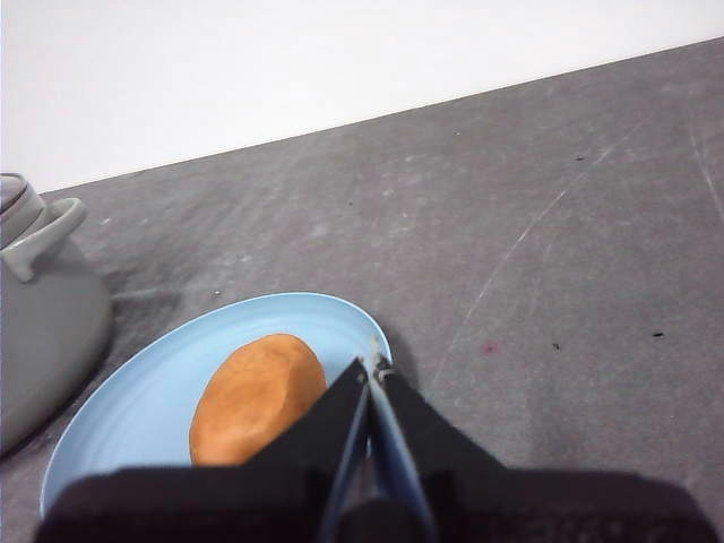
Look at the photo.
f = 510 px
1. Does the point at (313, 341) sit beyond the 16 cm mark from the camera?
yes
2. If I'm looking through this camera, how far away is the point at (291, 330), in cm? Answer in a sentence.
The point at (291, 330) is at a depth of 35.4 cm.
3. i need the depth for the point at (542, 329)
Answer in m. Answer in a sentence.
Relative to the camera, the point at (542, 329) sits at a depth of 0.303 m.
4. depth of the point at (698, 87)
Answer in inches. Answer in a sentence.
In camera coordinates, the point at (698, 87) has a depth of 20.9 in.
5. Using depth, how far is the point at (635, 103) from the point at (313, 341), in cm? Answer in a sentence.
The point at (635, 103) and the point at (313, 341) are 43.4 cm apart.
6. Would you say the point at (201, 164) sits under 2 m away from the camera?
yes
